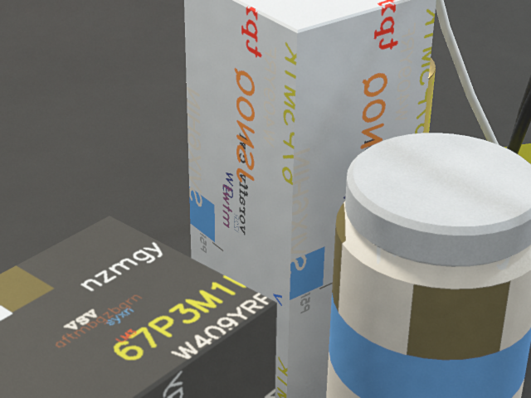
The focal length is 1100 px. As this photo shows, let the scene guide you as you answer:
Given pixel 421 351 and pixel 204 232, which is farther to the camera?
pixel 204 232

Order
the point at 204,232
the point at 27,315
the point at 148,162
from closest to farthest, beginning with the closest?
the point at 27,315 < the point at 204,232 < the point at 148,162

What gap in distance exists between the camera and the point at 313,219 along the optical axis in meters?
0.422

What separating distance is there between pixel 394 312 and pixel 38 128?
416 mm

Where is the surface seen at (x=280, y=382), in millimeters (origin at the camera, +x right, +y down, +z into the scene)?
(6, 77, 460)

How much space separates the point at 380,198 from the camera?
352mm

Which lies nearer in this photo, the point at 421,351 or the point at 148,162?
the point at 421,351

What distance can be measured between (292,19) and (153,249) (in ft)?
0.386

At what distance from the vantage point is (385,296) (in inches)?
13.95

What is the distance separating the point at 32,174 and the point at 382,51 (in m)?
0.320

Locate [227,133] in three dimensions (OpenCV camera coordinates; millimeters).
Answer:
(-15, -26, 433)

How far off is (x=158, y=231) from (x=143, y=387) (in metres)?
0.360

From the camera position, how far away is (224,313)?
28.0 cm

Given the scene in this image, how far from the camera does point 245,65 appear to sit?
40.8 cm

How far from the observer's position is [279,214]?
0.421 meters

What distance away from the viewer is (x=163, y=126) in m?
0.721

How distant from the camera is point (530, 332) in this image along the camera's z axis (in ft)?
1.239

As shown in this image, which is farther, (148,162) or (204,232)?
(148,162)

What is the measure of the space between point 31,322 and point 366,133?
182mm

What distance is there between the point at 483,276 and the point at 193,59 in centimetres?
15.4

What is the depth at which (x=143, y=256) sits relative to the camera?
0.989ft

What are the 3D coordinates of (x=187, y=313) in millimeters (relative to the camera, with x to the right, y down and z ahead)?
(-20, 29, 280)

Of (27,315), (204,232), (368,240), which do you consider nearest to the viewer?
(27,315)
